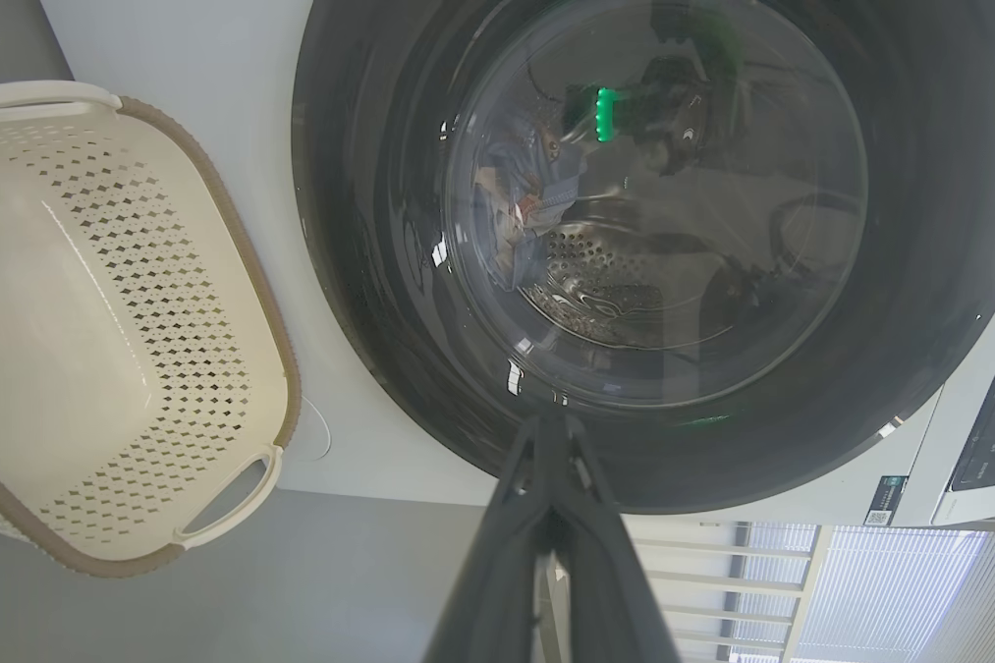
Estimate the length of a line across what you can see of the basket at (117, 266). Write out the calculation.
Actual size ≈ 28.9 cm
Edges: (117, 98), (117, 576)
Size in pixels = 576 - 98 = 478 px
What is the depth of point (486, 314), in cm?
39.9
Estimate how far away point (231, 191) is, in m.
0.367
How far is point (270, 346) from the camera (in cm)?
41.5
